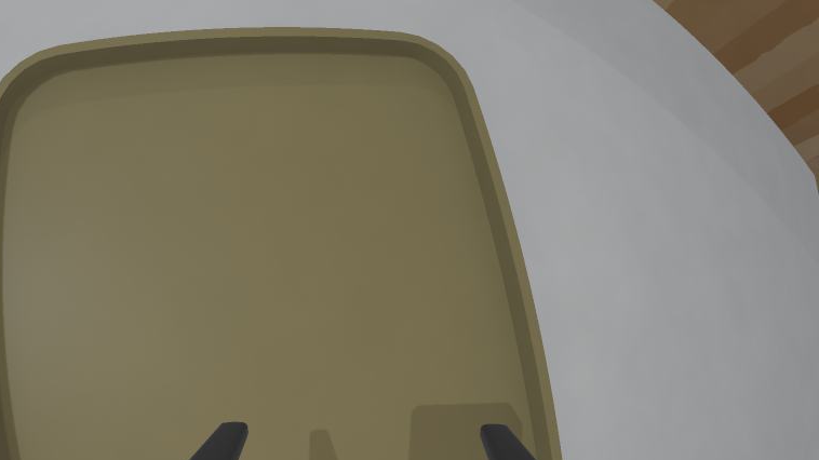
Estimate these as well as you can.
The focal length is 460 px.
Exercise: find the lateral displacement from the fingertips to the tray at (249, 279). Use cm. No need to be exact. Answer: left by 5 cm
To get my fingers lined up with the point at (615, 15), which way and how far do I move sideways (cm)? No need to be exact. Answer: right by 24 cm
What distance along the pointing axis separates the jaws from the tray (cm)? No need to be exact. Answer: around 9 cm
